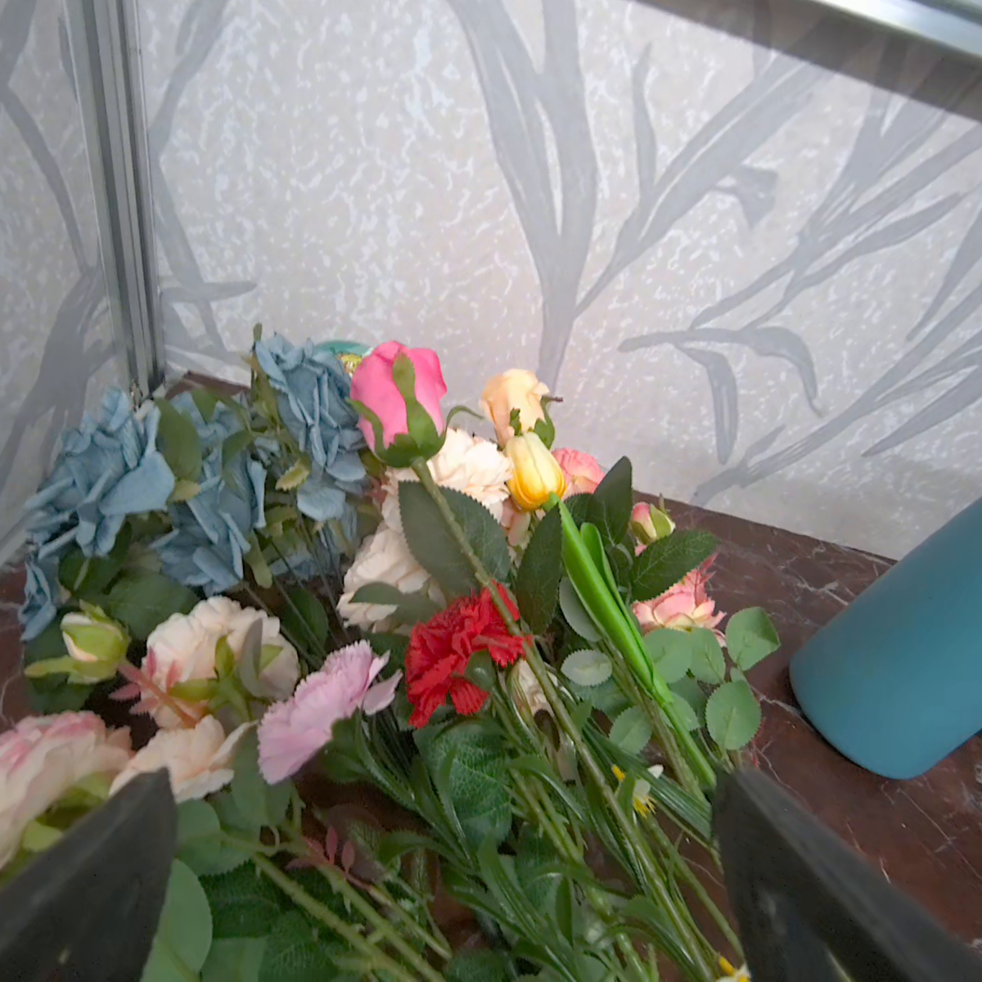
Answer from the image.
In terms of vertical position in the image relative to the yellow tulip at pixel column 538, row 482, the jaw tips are further down.
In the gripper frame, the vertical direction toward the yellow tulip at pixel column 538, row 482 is down.
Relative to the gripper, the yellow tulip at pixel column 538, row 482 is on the right.
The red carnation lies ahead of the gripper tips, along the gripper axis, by 124 mm.
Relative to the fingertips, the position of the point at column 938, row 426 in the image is higher.
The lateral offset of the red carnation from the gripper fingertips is 10 mm to the right.
